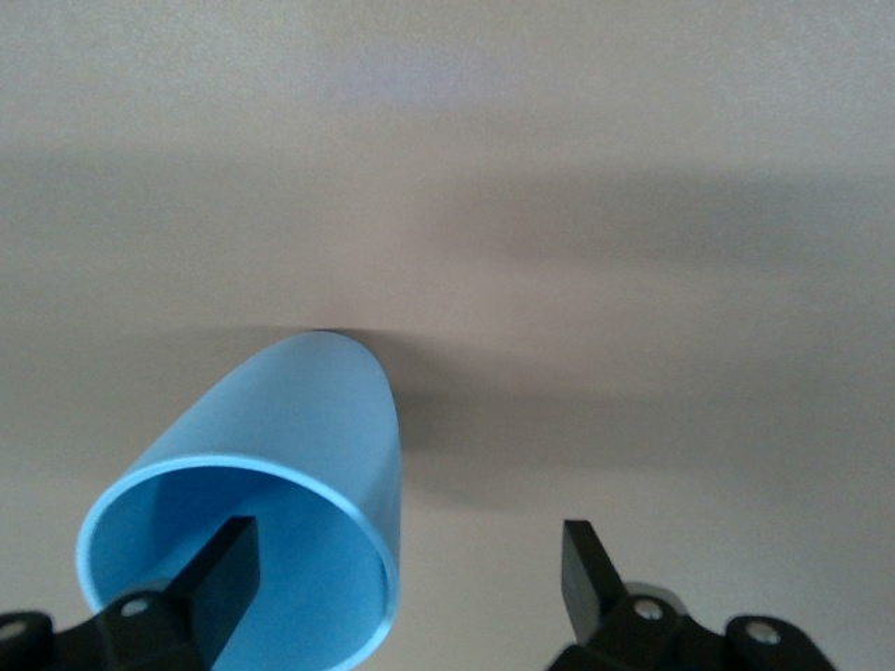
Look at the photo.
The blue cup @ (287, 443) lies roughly 5.7cm from the fingertips.
